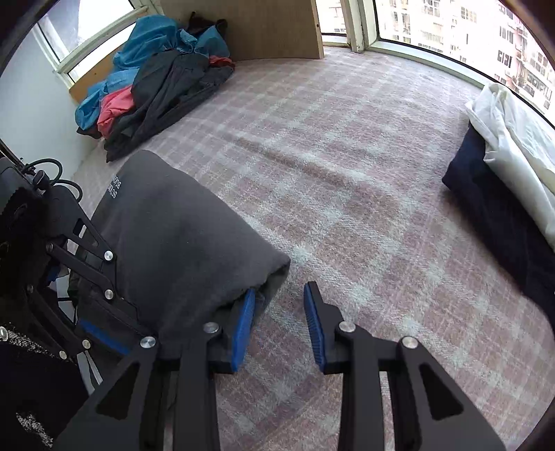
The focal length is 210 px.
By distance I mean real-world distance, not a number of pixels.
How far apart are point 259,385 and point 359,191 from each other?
158mm

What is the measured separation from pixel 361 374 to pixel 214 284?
89 mm

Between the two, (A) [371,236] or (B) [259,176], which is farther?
(B) [259,176]

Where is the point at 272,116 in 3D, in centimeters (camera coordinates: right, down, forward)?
(-0.8, -14.1, 23.6)

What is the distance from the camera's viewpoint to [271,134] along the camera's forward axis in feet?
0.715

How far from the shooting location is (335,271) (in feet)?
0.449

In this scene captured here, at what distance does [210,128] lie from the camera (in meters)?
0.264

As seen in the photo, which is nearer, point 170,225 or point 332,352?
point 332,352

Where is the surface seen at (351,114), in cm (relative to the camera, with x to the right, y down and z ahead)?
(8.1, -13.1, 20.4)

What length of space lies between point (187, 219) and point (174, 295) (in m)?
0.051

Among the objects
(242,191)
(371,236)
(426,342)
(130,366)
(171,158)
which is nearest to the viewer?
(130,366)

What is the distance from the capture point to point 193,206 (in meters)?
0.136

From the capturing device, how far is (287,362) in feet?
0.387

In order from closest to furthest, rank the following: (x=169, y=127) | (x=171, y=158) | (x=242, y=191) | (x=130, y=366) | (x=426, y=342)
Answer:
(x=130, y=366) < (x=426, y=342) < (x=242, y=191) < (x=171, y=158) < (x=169, y=127)

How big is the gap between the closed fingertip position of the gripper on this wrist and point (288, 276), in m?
0.016

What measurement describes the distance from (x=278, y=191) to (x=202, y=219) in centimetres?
7.3

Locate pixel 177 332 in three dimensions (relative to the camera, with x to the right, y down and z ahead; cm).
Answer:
(-6.6, 6.5, 11.7)

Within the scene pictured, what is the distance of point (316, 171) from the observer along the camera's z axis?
178mm

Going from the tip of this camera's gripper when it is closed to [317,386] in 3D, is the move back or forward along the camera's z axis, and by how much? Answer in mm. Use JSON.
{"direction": "back", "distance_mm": 24}

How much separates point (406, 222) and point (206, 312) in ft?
0.483

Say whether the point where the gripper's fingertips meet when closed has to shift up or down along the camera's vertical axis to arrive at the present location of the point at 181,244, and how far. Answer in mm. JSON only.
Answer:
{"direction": "up", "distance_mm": 29}

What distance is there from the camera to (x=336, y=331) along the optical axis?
0.257 ft

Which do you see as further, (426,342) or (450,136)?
(450,136)

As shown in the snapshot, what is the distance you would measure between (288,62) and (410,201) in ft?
1.199

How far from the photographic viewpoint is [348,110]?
0.208 m

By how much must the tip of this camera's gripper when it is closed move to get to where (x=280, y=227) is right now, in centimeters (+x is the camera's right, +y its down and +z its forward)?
(0.0, -4.0, 3.4)

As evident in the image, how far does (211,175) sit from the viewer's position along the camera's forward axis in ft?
0.702
